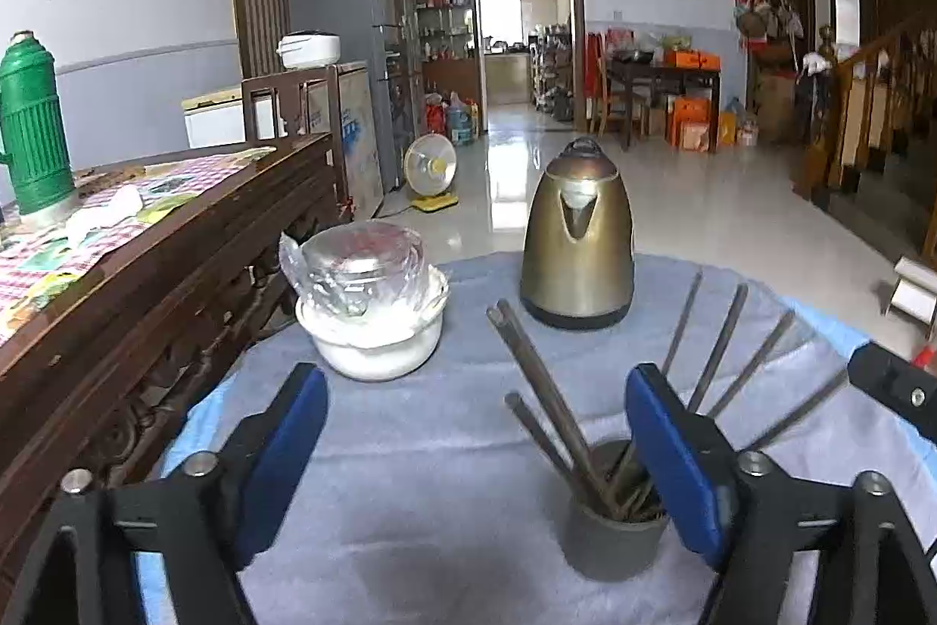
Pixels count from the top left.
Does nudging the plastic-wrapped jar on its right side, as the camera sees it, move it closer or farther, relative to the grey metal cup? farther
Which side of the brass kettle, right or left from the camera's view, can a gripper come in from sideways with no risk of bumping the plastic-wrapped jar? right
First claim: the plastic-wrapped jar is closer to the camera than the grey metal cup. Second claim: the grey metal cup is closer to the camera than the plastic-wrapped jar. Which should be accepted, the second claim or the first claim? the second claim
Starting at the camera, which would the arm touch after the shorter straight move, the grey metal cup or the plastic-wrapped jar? the grey metal cup
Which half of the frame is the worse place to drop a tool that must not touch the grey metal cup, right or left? right
